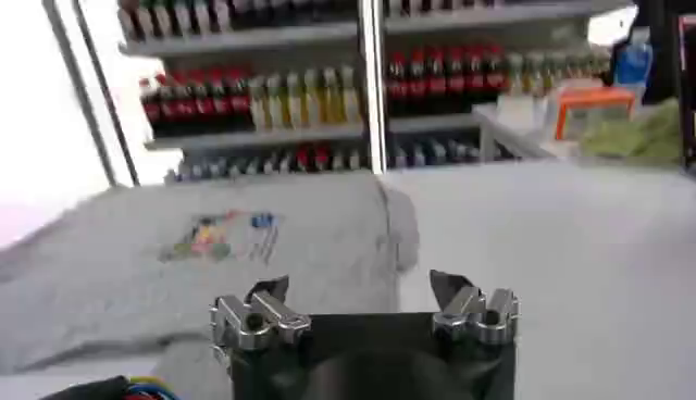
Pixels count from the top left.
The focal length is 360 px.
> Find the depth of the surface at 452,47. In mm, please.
Approximately 1187mm
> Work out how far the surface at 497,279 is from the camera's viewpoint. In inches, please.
Approximately 12.0in
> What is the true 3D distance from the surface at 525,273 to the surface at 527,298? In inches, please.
Approximately 1.2in
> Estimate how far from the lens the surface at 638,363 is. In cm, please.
Approximately 23.2cm
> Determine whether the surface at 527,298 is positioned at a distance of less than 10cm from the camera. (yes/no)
No
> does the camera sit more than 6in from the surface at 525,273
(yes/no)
Yes
